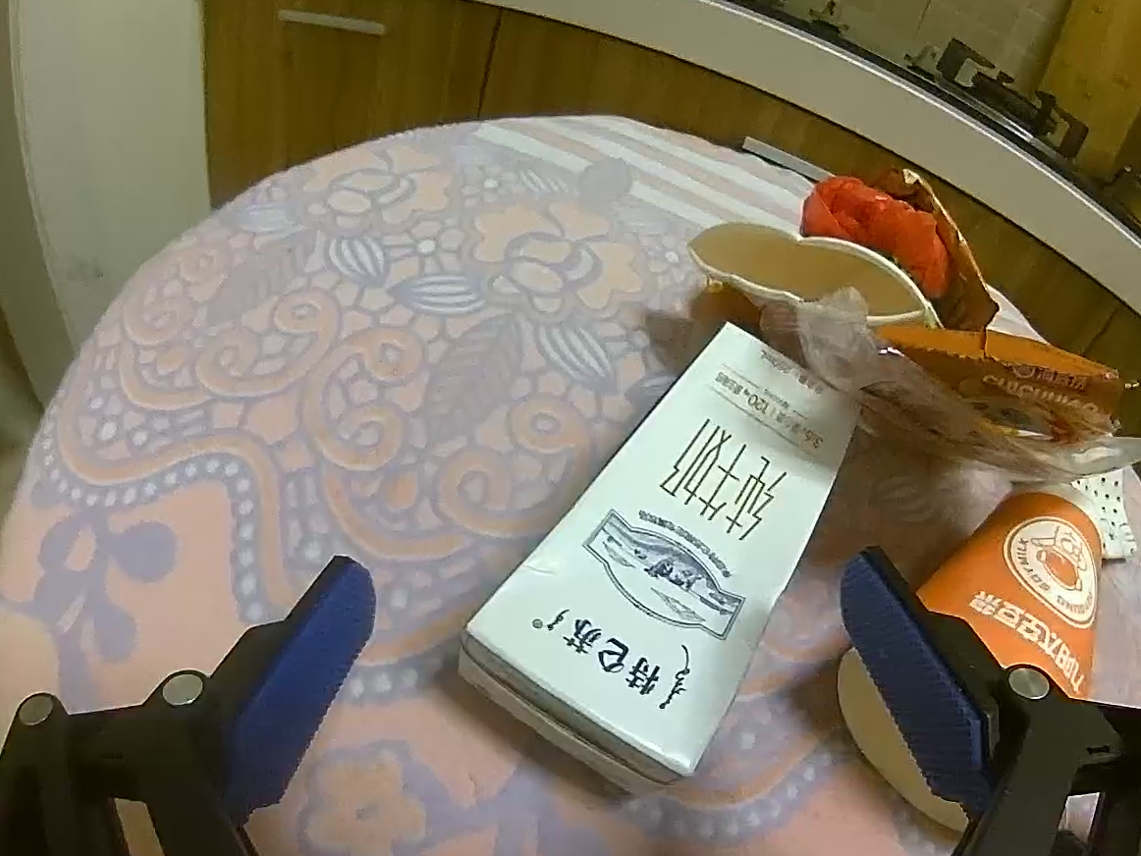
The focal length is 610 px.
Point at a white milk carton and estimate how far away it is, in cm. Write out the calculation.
Pixel: (671, 550)
Endpoints: (583, 492), (771, 617)
Size in pixels = √((771 − 583)² + (617 − 492)²) = 226 px
Physical size ≈ 5.3 cm
Depth = focal length × physical size ÷ size in pixels = 610 × 5.3 ÷ 226 = 14.3 cm
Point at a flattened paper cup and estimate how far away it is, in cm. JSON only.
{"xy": [798, 270], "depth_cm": 22.1}
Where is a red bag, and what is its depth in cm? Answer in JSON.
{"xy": [877, 216], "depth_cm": 25.9}
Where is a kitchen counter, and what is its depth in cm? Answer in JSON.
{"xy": [710, 10], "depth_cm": 36.6}
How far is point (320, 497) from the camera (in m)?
0.156
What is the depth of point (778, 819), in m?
0.125
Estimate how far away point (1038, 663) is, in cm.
11.8
